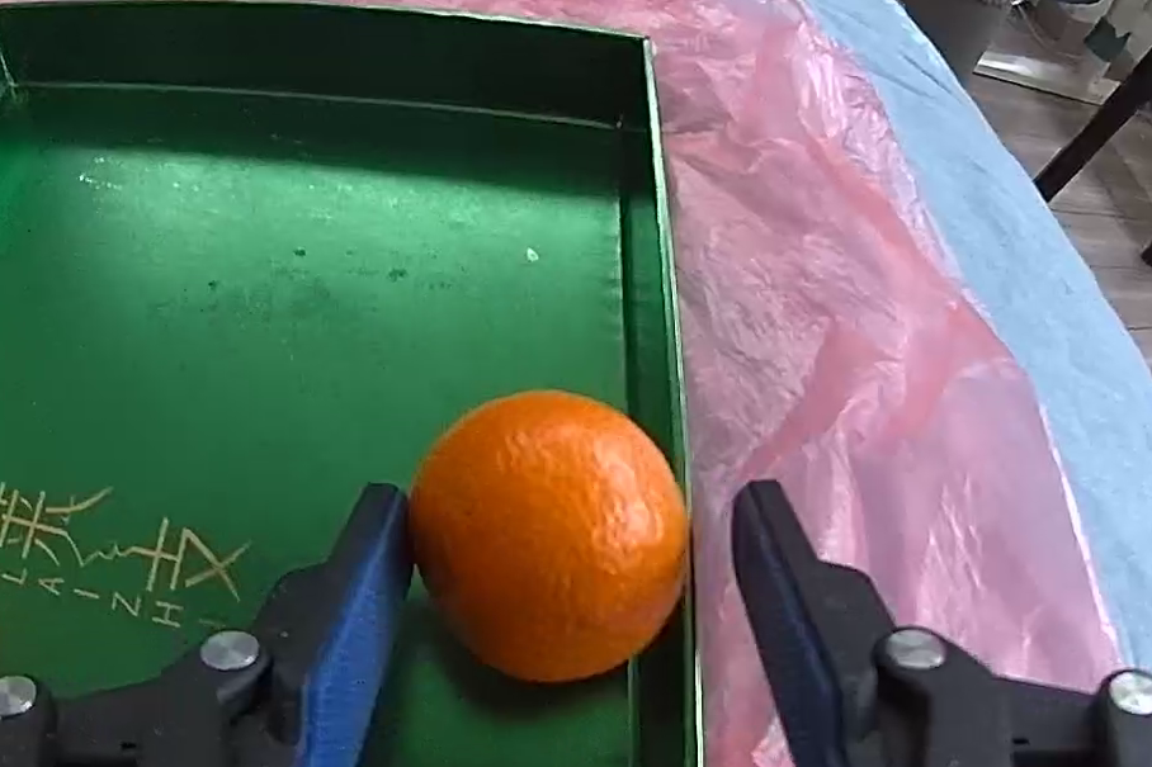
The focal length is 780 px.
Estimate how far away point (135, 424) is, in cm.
15.0
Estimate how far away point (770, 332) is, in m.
0.17
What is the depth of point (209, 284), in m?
0.18
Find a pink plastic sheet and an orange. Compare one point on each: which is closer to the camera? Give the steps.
Pink plastic sheet: at (844, 370), depth: about 16.2 cm
Orange: at (547, 514), depth: about 10.7 cm
Compare the depths: 10.7 < 16.2
Answer: orange
